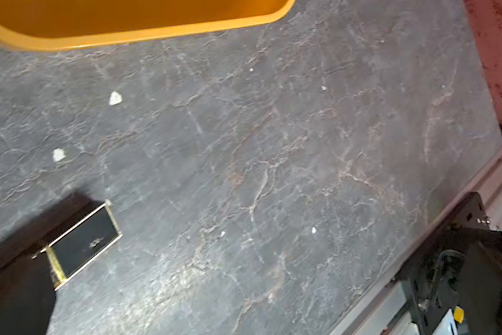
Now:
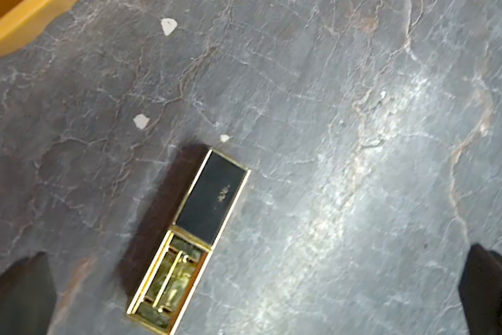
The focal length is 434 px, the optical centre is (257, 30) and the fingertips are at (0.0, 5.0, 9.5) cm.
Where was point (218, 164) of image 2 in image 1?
[103, 218]
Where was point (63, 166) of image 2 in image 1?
out of view
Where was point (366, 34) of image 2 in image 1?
[232, 184]
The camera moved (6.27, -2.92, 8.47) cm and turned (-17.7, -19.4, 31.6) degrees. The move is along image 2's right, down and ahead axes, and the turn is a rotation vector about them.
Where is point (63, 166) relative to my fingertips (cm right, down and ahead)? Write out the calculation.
In image 1: out of view, so can't triangulate
Estimated depth ≈ 21.0 cm
Right of the camera ≈ -9.4 cm
Down from the camera ≈ 6.2 cm
From the fingertips = (right, down, depth) - fingertips = (-9.4, 6.2, 21.0) - (0.0, 5.0, 9.5) = (-9.4, 1.2, 11.5) cm
Between the fingers? no
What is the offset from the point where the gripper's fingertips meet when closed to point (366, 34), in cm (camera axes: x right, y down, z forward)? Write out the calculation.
In image 1: (232, 184)
Lens distortion: small, but non-square pixels can throw off triangulation
Estimated depth ≈ 26.0 cm
Right of the camera = (x - centre x) × depth / focal length = (366 - 257) × 26.0 / 434 = 6.5 cm
Down from the camera = (y - centre y) × depth / focal length = (34 - 30) × 26.0 / 434 = 0.2 cm
From the fingertips = (right, down, depth) - fingertips = (6.5, 0.2, 26.0) - (0.0, 5.0, 9.5) = (6.5, -4.8, 16.5) cm
Between the fingers? no
